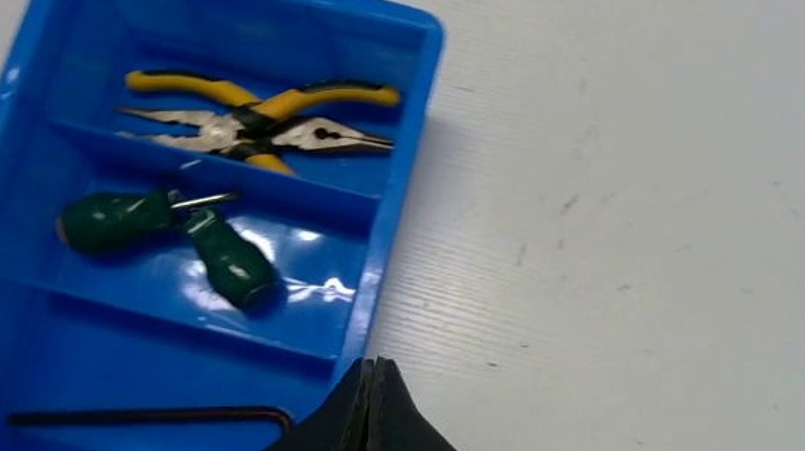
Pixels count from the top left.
Question: Is moving left what the stubby green-handled screwdriver near (242,276) must do to come in line with the stationary gripper?
Answer: No.

Question: With the stubby green screwdriver near (100,221) as the fixed target, is the blue tray near (37,325) moved down or up in the image?
Answer: up

Question: which direction does the blue tray near (37,325) need to be dragged to reach the stubby green-handled screwdriver near (242,276), right or left?
Answer: right

Question: hey, in this photo is the stubby green screwdriver near (100,221) on the left or right side of the stubby green-handled screwdriver near (242,276)?
Answer: left

Question: Is 2 inches forward too far, in the sense that the gripper's fingertips would go past the blue tray near (37,325)?
Answer: No.

